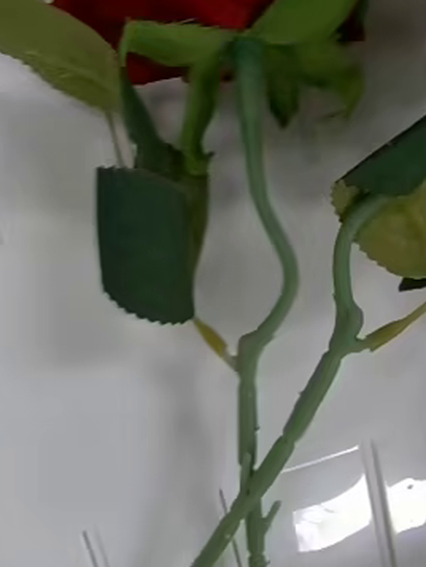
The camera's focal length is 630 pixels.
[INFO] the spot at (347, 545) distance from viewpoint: 9 in
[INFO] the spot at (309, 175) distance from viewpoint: 9 in
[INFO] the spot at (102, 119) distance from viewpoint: 8 in
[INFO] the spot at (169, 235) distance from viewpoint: 7 in
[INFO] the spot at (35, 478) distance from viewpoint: 8 in
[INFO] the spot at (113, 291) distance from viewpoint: 7 in
